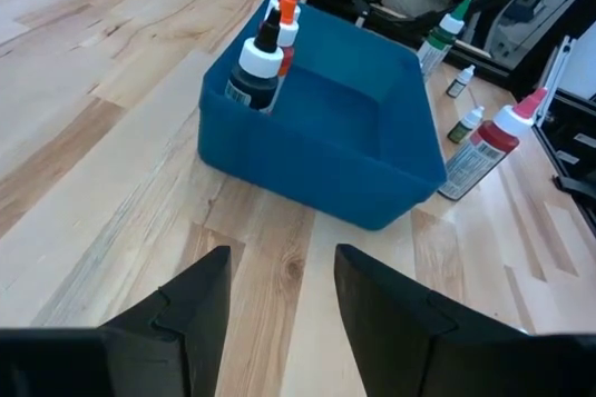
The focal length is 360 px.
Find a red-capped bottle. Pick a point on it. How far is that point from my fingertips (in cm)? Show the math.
Where the fingertips would meet: pixel (286, 263), depth ≈ 11.0 cm
Red-capped bottle: pixel (489, 145), depth ≈ 31.7 cm
Forward = object depth - fingertip depth = 31.7 - 11.0 = 20.7 cm
Right of the fingertips ≈ 19.9 cm
Down from the fingertips ≈ -6.8 cm
Distance = sqrt(forward^2 + right^2 + down^2) = sqrt(20.7^2 + 19.9^2 + (-6.8)^2) = 29.5 cm
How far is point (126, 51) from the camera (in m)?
0.367
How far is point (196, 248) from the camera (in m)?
0.237
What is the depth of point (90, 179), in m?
0.249
